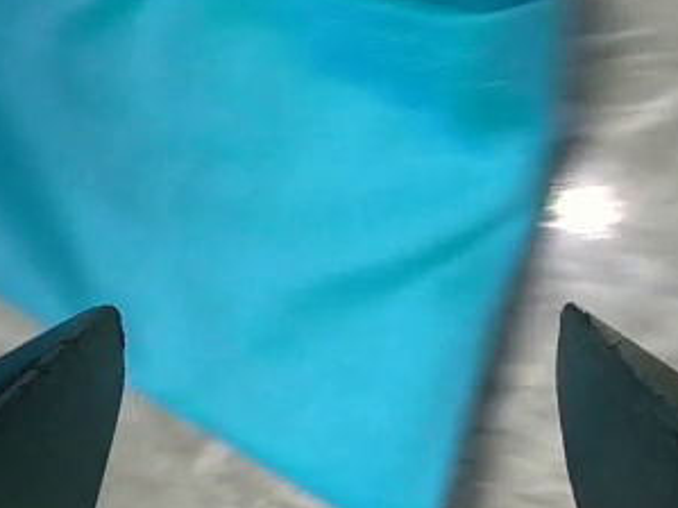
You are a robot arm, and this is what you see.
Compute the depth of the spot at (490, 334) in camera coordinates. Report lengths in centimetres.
Maybe 22.2 centimetres.
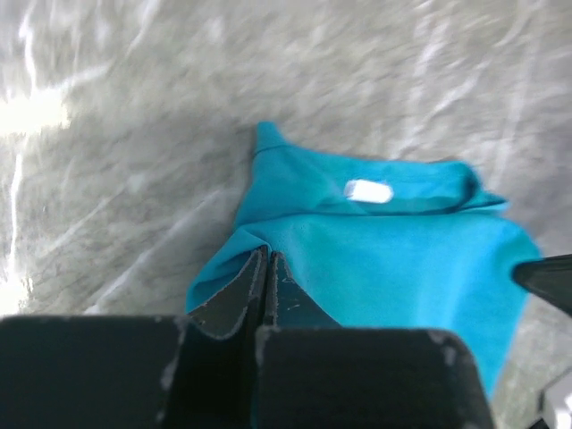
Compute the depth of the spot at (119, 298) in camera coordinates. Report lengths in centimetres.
Maybe 15.5 centimetres.
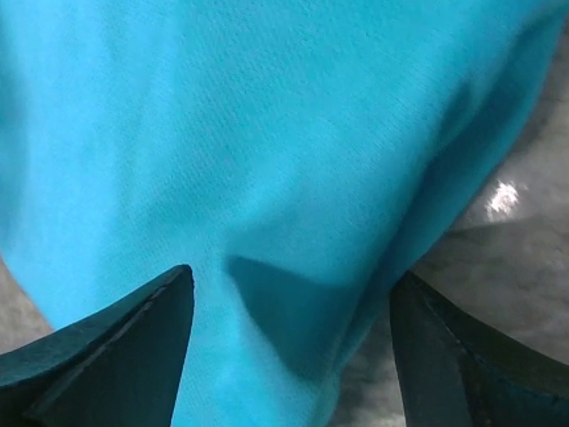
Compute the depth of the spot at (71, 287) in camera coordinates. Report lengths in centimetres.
Maybe 20.6 centimetres.
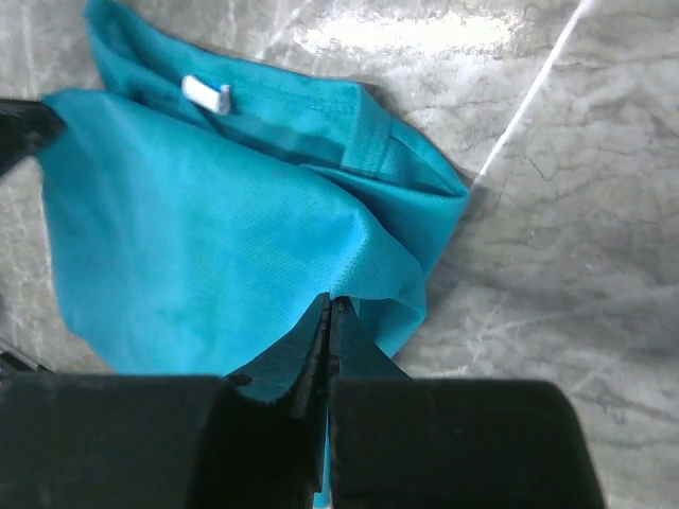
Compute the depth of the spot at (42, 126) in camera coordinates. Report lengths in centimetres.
Maybe 20.8 centimetres.
